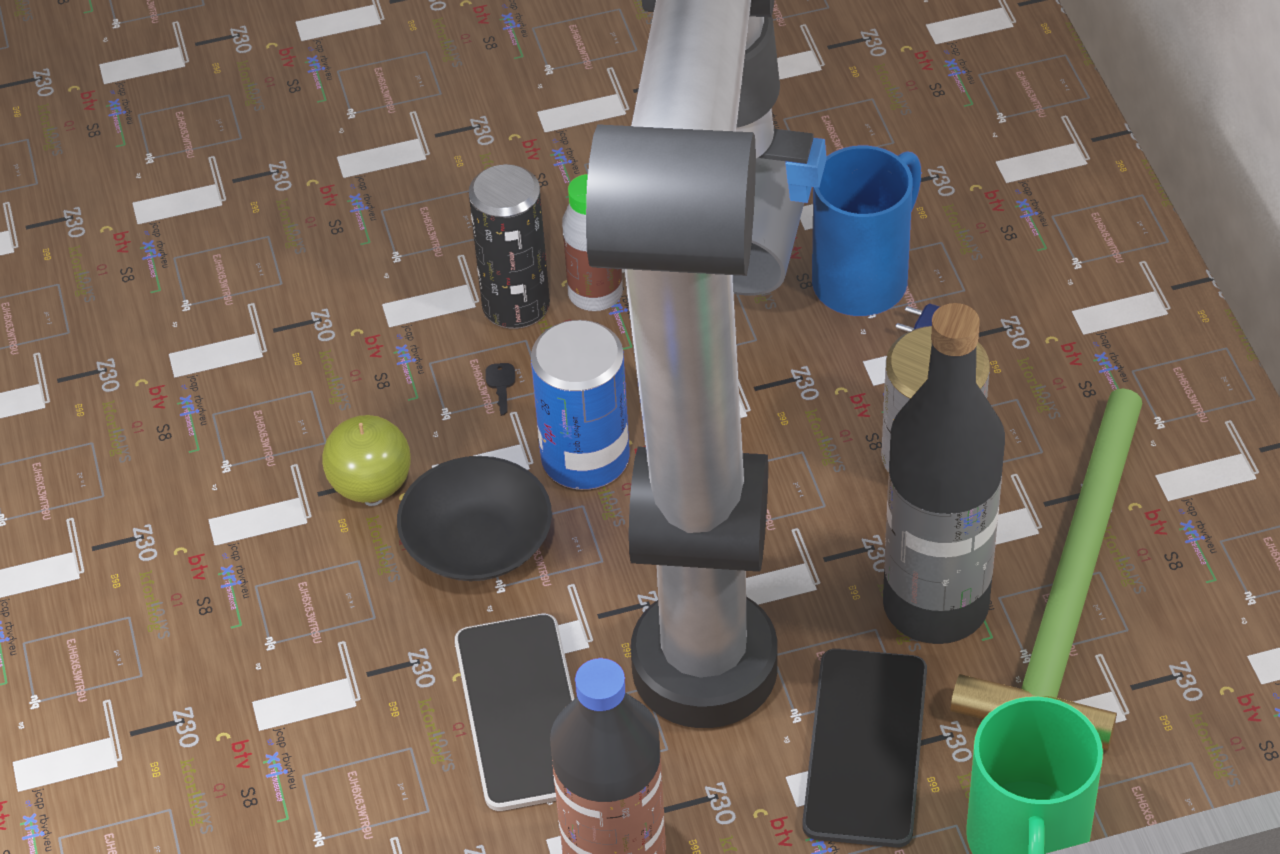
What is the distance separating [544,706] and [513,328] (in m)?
0.355

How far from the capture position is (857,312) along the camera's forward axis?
227.0 centimetres

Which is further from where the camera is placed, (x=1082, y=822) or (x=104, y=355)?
(x=104, y=355)

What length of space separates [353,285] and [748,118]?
42.3 centimetres

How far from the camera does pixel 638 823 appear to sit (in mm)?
1883

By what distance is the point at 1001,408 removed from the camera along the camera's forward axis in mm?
2210

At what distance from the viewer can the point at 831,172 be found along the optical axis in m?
2.241

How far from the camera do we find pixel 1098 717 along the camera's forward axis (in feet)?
6.562

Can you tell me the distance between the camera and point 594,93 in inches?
96.05

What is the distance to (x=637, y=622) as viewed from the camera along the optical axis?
6.751 ft

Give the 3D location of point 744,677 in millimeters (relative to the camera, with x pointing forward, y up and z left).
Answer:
(2021, -172, -72)

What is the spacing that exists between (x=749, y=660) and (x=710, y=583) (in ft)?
0.363

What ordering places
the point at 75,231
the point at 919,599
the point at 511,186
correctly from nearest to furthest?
1. the point at 919,599
2. the point at 511,186
3. the point at 75,231

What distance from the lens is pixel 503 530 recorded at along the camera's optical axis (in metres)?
2.148

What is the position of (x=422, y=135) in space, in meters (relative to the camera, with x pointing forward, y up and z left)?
(2.416, 0.239, 0.178)

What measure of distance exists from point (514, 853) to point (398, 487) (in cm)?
31.5

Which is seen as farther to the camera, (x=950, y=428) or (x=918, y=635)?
(x=918, y=635)
